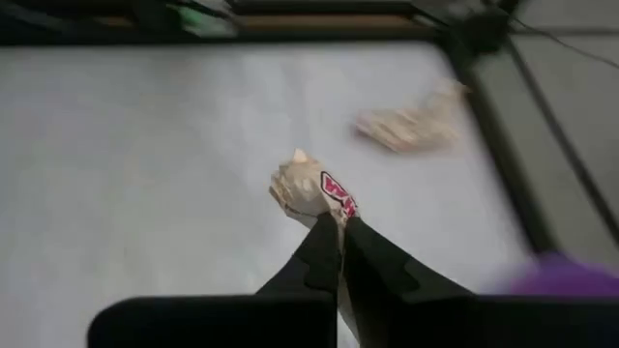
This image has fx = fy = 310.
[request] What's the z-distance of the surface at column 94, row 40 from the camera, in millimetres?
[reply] 366 mm from the camera.
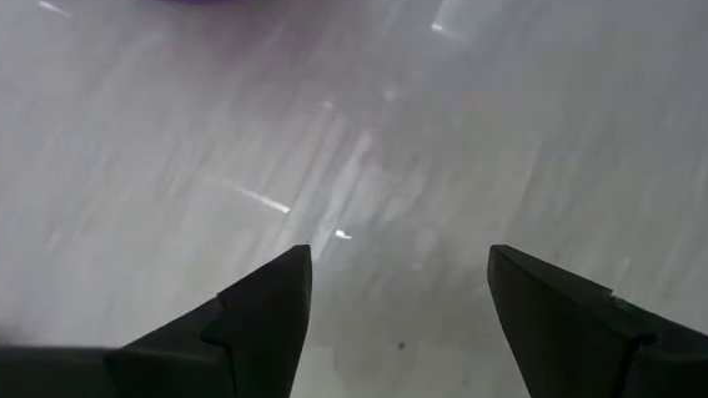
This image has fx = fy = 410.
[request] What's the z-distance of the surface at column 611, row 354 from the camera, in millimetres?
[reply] 62 mm from the camera.
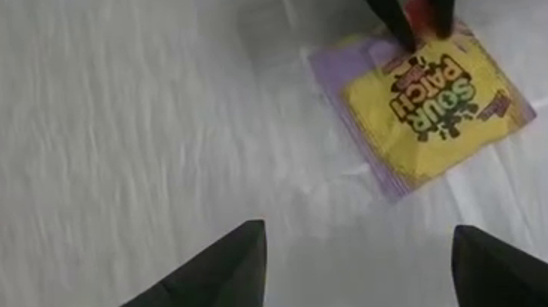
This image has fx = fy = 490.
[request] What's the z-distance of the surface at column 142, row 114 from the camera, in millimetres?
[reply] 260 mm from the camera.
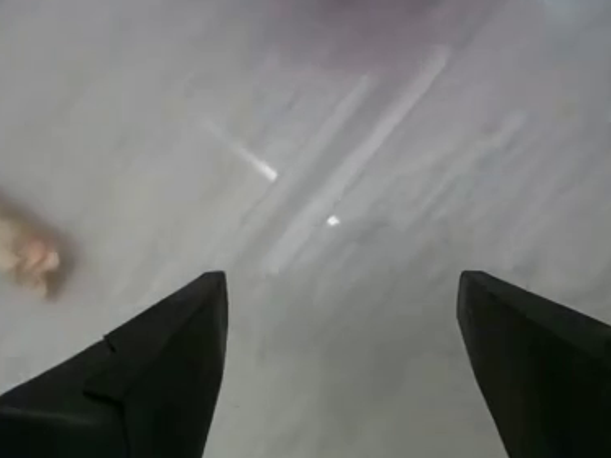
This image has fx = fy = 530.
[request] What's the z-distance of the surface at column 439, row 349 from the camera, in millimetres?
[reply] 198 mm from the camera.
